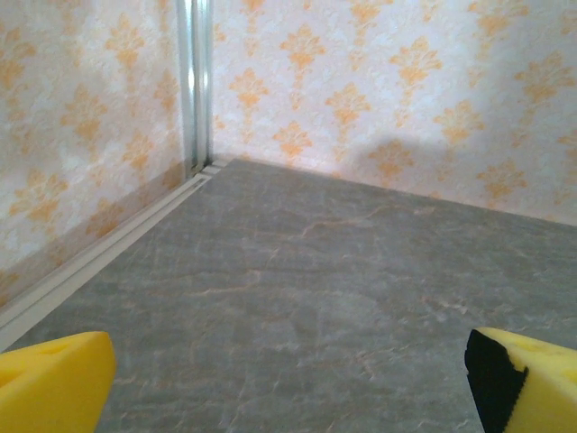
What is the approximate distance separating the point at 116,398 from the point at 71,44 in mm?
305

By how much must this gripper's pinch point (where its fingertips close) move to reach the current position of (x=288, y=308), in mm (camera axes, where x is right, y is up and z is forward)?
(2, -36, 185)

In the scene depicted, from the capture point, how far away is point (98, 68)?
0.357 meters

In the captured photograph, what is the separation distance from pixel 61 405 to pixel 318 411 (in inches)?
6.53

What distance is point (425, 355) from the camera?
0.249 m

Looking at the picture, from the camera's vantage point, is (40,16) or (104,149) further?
(104,149)

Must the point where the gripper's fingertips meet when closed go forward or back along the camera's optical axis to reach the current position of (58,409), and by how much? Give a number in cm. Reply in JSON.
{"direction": "back", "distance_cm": 1.9}

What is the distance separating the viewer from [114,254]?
32.1cm

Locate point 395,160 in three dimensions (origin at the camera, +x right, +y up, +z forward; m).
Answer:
(0.153, 0.079, 0.486)

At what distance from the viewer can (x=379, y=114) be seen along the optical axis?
467 millimetres

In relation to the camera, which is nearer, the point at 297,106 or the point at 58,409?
the point at 58,409

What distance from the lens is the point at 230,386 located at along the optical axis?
0.710ft

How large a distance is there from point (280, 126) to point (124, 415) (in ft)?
1.347

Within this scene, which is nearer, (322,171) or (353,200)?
(353,200)

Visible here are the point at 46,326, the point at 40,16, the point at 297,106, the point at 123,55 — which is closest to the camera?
the point at 46,326

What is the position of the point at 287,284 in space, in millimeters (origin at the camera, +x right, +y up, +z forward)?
(3, -57, 302)

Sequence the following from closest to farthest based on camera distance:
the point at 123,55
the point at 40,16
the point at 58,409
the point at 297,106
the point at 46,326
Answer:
the point at 58,409, the point at 46,326, the point at 40,16, the point at 123,55, the point at 297,106

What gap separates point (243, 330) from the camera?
0.255 meters

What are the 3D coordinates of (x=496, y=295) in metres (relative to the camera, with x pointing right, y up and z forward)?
(0.189, -0.069, 0.312)

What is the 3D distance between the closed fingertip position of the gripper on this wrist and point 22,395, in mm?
57

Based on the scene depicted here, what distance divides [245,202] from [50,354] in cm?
34.6

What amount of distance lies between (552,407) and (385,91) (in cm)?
44.4

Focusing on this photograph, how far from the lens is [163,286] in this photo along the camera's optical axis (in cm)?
28.7

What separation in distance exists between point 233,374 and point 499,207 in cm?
42.0

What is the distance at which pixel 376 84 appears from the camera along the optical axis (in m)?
0.453

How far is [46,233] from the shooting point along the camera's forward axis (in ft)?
1.127

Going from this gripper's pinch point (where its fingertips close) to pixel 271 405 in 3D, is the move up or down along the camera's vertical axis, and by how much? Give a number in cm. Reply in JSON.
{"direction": "down", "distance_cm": 7.6}
